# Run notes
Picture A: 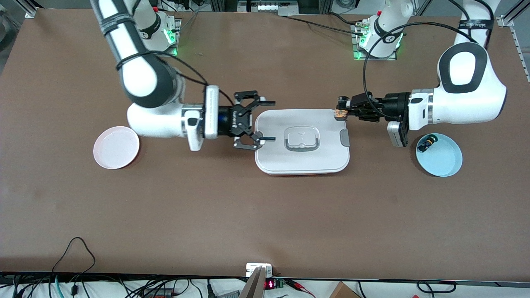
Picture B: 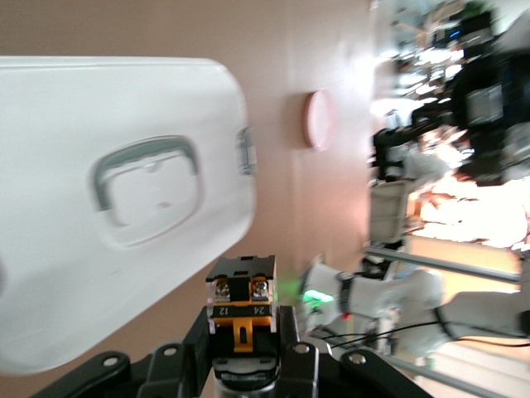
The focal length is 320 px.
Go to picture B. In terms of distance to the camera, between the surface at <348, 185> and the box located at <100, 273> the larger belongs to the surface at <348, 185>.
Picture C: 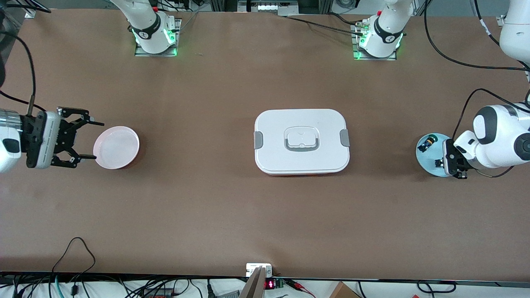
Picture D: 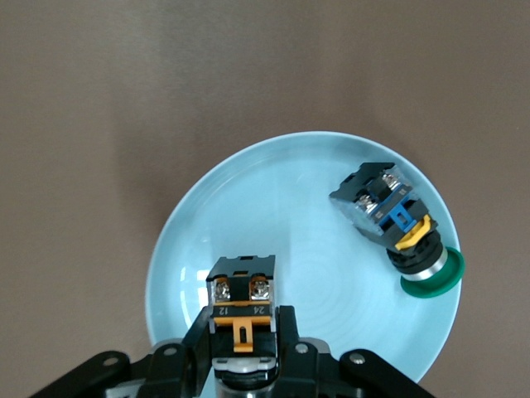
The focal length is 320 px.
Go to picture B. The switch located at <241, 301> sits 5.4 inches from the camera.
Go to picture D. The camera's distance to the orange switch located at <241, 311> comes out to 5.5 inches.
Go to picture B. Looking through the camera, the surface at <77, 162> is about 9.9 inches away.
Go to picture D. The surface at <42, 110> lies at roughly 6.5 inches from the camera.
